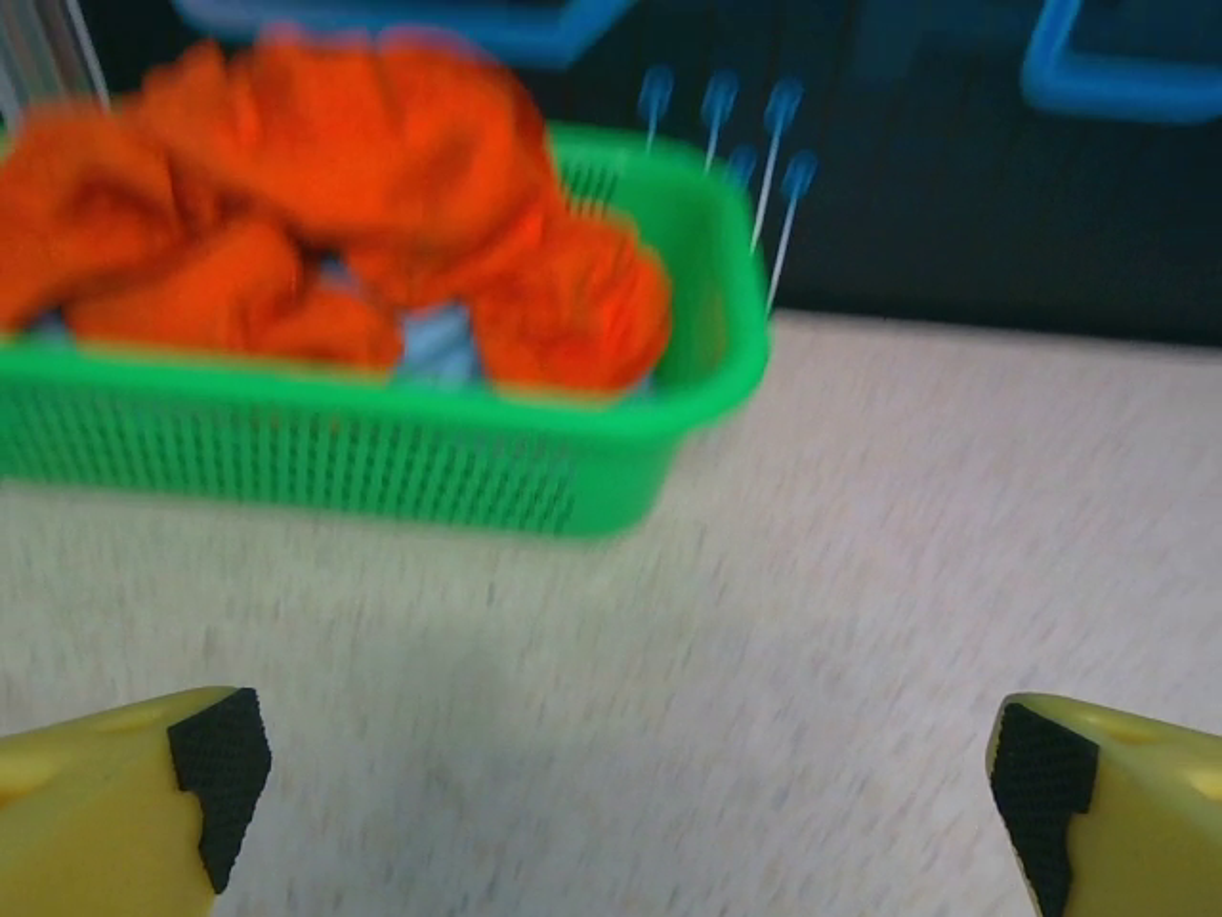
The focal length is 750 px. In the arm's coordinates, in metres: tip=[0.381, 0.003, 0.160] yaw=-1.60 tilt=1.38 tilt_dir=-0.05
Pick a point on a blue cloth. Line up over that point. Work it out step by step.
Blue cloth: pixel (438, 344)
Spot straight below the gripper: below the image
Error right in the image: about -0.074 m
Error up in the image: about 0.234 m
Image right, in the arm's axes = (cos(yaw), sin(yaw)) = (cos(-1.60), sin(-1.60)) = (-0.029, -1.000)
Image up, in the arm's axes = (-sin(yaw), cos(yaw)) = (1.000, -0.029)
Move = error right * image right + error up * image up = -0.074 * (-0.029, -1.000) + 0.234 * (1.000, -0.029) = (0.236, 0.067) m
Goal = tip + move = (0.381, 0.003) + (0.236, 0.067) = (0.617, 0.070) m
Distance to move = sqrt(0.236^2 + 0.067^2) = 0.245 m
Lined up already (within 0.02 m)? 0.245 >= 0.02, so no
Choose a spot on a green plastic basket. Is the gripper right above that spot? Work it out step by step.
Green plastic basket: pixel (382, 469)
Spot straight below the gripper: below the image
Error right in the image: about -0.081 m
Error up in the image: about 0.160 m
Image right, in the arm's axes = (cos(yaw), sin(yaw)) = (cos(-1.60), sin(-1.60)) = (-0.029, -1.000)
Image up, in the arm's axes = (-sin(yaw), cos(yaw)) = (1.000, -0.029)
Move = error right * image right + error up * image up = -0.081 * (-0.029, -1.000) + 0.160 * (1.000, -0.029) = (0.162, 0.076) m
Goal = tip + move = (0.381, 0.003) + (0.162, 0.076) = (0.543, 0.079) m
Distance to move = sqrt(0.162^2 + 0.076^2) = 0.179 m
Lined up (within 0.02 m)? 0.179 >= 0.02, so no
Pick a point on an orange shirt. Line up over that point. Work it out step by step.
Orange shirt: pixel (363, 172)
Spot straight below the gripper: below the image
Error right in the image: about -0.101 m
Error up in the image: about 0.243 m
Image right, in the arm's axes = (cos(yaw), sin(yaw)) = (cos(-1.60), sin(-1.60)) = (-0.029, -1.000)
Image up, in the arm's axes = (-sin(yaw), cos(yaw)) = (1.000, -0.029)
Move = error right * image right + error up * image up = -0.101 * (-0.029, -1.000) + 0.243 * (1.000, -0.029) = (0.246, 0.094) m
Goal = tip + move = (0.381, 0.003) + (0.246, 0.094) = (0.627, 0.097) m
Distance to move = sqrt(0.246^2 + 0.094^2) = 0.263 m
Lined up already (within 0.02 m)? 0.263 >= 0.02, so no
